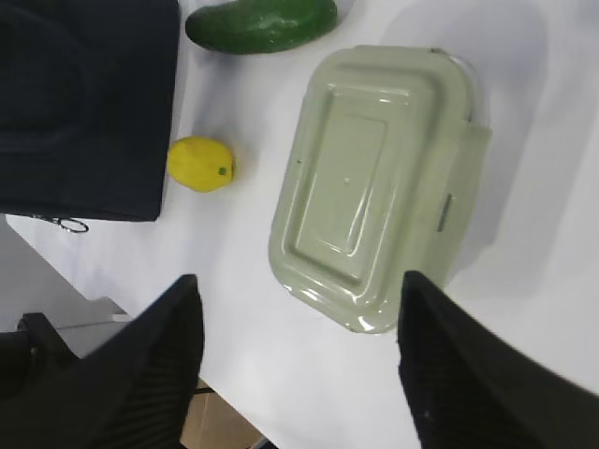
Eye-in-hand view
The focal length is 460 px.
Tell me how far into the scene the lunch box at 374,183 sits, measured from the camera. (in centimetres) 23.9 centimetres
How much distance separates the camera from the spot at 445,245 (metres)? 0.226 metres
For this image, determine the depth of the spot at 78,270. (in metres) 0.614 metres
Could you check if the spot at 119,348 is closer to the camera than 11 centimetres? yes
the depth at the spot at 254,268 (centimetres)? 38.3 centimetres
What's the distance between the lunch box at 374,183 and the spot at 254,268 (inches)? 6.9 inches
